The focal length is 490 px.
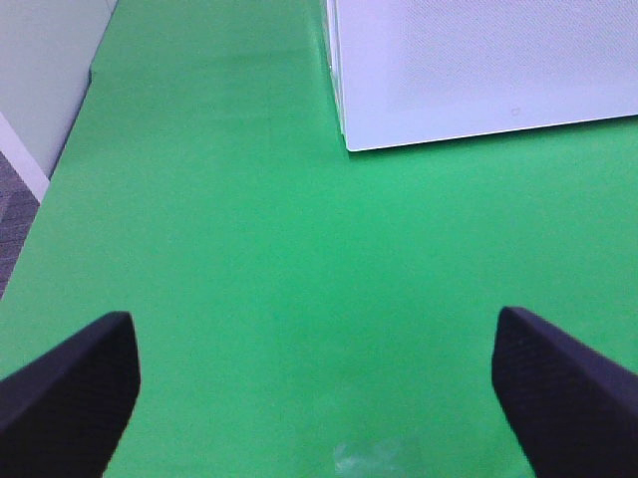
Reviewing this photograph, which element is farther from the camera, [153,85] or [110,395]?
[153,85]

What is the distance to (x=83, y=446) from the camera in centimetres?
9.5

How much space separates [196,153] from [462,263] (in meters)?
0.33

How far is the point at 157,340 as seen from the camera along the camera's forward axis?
42.0cm

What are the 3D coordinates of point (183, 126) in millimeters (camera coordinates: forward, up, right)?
(630, 116, -170)

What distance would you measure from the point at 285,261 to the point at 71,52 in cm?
50.1

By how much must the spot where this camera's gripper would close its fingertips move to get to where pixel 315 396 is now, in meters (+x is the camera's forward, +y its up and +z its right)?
(0.250, -0.103, -0.001)

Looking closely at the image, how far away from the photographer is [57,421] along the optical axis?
0.09m

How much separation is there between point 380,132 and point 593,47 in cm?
21.8

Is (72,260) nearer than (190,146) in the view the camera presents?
Yes

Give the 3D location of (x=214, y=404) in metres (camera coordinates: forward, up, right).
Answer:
(0.375, -0.142, -0.078)

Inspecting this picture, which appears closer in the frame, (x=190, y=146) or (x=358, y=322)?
(x=358, y=322)

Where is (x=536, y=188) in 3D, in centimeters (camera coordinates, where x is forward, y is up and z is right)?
(49.2, 2.8, 21.8)

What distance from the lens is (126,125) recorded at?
646 millimetres

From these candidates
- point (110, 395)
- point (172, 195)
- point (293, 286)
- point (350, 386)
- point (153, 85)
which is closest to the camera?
point (110, 395)

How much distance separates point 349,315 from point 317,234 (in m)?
0.10

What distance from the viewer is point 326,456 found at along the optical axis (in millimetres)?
341

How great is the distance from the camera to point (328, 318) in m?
0.42

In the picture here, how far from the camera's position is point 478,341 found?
38.8 cm

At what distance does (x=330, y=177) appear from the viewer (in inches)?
21.10

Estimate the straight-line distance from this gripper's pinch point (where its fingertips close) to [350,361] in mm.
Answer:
280

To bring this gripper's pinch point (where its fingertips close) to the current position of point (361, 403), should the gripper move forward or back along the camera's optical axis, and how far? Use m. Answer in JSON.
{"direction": "forward", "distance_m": 0.242}

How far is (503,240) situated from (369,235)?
12.2 cm

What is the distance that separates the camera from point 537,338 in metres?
0.10

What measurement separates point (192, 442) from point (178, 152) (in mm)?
346

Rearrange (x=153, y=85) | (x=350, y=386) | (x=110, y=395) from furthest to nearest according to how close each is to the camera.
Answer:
(x=153, y=85), (x=350, y=386), (x=110, y=395)

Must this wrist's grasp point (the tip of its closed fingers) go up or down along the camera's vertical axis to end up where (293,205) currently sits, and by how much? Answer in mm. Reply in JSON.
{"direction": "up", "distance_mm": 44}
